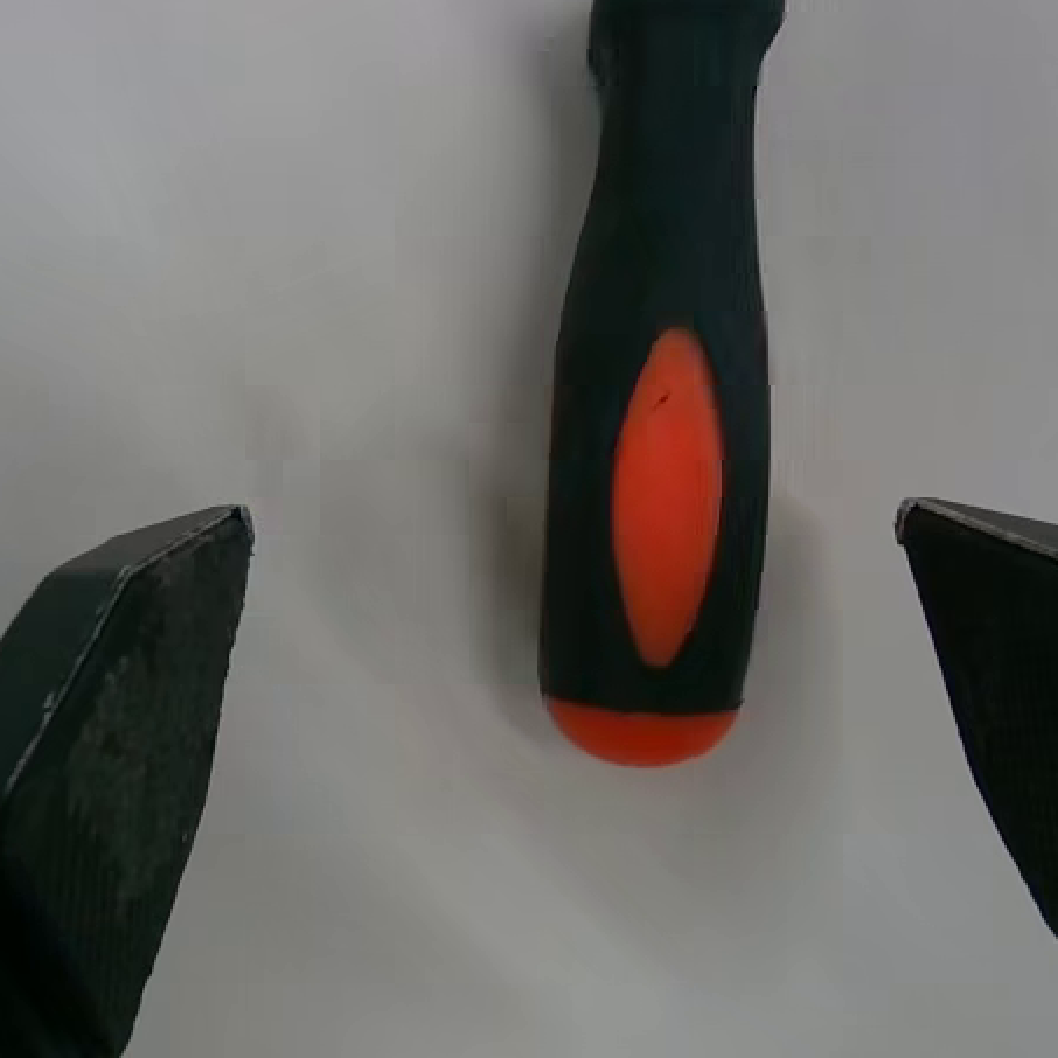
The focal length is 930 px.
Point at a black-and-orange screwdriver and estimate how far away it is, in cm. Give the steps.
Position in the image: (659, 381)
Edge pixels: (556, 345), (763, 355)
Size in the image = √((763 − 556)² + (355 − 345)²) = 207 px
True size ≈ 2.4 cm
Depth = focal length × true size / size in the image = 930 × 2.4 / 207 = 10.8 cm
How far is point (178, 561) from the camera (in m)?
0.079
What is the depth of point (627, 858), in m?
0.120
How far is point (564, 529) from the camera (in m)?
0.108
